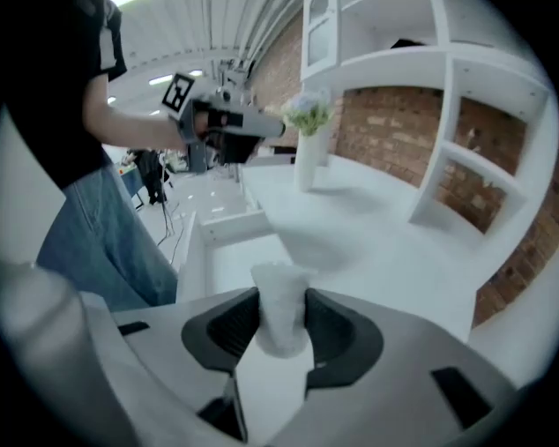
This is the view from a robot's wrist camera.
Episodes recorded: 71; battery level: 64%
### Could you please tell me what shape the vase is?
Tall and roughly cylindrical.

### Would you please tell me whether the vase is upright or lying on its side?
The vase is standing upright.

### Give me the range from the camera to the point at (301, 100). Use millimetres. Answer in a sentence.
Measured from the camera, the point at (301, 100) is 262 mm away.

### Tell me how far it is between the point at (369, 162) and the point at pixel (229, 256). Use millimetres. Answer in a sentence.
A straight line from the point at (369, 162) to the point at pixel (229, 256) would be 848 mm long.

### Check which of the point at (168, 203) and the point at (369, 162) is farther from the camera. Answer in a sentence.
Given the point at (168, 203) and the point at (369, 162), the farther one from the lens is the point at (168, 203).

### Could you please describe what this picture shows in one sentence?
A gripper holds a whitish object near white furniture and a vase of flowers by a brick wall, while a person in jeans stands to the left holding another device.

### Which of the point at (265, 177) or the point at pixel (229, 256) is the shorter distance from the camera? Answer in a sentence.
Of the point at pixel (229, 256) and the point at (265, 177), the one nearer the lens is the point at pixel (229, 256).

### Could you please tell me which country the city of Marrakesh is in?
Morocco

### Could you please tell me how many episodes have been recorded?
71 episodes

